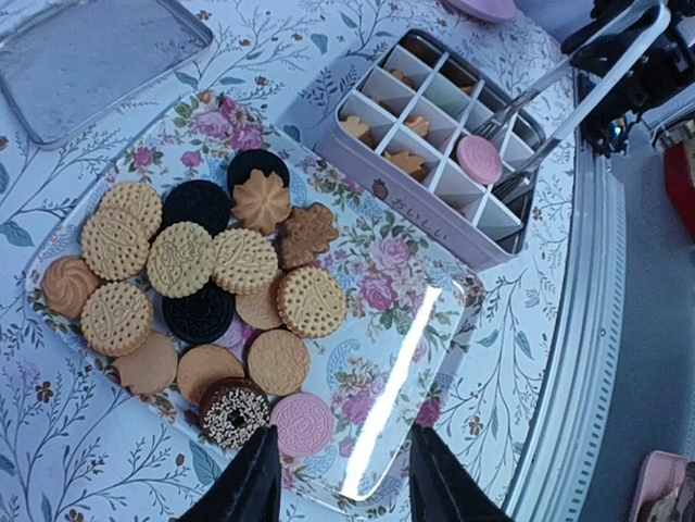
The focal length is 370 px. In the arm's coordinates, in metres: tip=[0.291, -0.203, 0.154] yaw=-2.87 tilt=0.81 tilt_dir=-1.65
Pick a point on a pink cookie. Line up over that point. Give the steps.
Pink cookie: at (302, 418)
Where the gripper would land: (270, 401)
Offset right in the image ~ 0.021 m
Offset up in the image ~ -0.011 m
Image right, in the arm's axes = (cos(yaw), sin(yaw)) = (cos(-2.87), sin(-2.87)) = (-0.963, -0.268)
Image up, in the arm's axes = (-sin(yaw), cos(yaw)) = (0.268, -0.963)
Move = offset right * image right + offset up * image up = 0.021 * (-0.963, -0.268) + (-0.011) * (0.268, -0.963) = (-0.023, 0.005) m
Target = tip + move = (0.291, -0.203) + (-0.023, 0.005) = (0.268, -0.198) m
Length of the move = sqrt((-0.023)**2 + 0.005**2) = 0.024 m
Already lined up (within 0.02 m)? 0.024 >= 0.02, so no
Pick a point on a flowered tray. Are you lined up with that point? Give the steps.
Flowered tray: at (414, 298)
Where the gripper would land: (270, 401)
Offset right in the image ~ 0.111 m
Offset up in the image ~ 0.076 m
Image right, in the arm's axes = (cos(yaw), sin(yaw)) = (cos(-2.87), sin(-2.87)) = (-0.963, -0.268)
Image up, in the arm's axes = (-sin(yaw), cos(yaw)) = (0.268, -0.963)
Move = offset right * image right + offset up * image up = 0.111 * (-0.963, -0.268) + 0.076 * (0.268, -0.963) = (-0.087, -0.103) m
Target = tip + move = (0.291, -0.203) + (-0.087, -0.103) = (0.204, -0.306) m
Length of the move = sqrt((-0.087)**2 + (-0.103)**2) = 0.135 m
Lined up (within 0.02 m)? 0.135 >= 0.02, so no
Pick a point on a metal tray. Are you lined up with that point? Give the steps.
Metal tray: at (78, 57)
Where the gripper would land: (270, 401)
Offset right in the image ~ -0.202 m
Offset up in the image ~ 0.269 m
Image right, in the arm's axes = (cos(yaw), sin(yaw)) = (cos(-2.87), sin(-2.87)) = (-0.963, -0.268)
Image up, in the arm's axes = (-sin(yaw), cos(yaw)) = (0.268, -0.963)
Move = offset right * image right + offset up * image up = -0.202 * (-0.963, -0.268) + 0.269 * (0.268, -0.963) = (0.267, -0.205) m
Target = tip + move = (0.291, -0.203) + (0.267, -0.205) = (0.558, -0.408) m
Length of the move = sqrt(0.267**2 + (-0.205)**2) = 0.337 m
Lined up (within 0.02 m)? 0.337 >= 0.02, so no
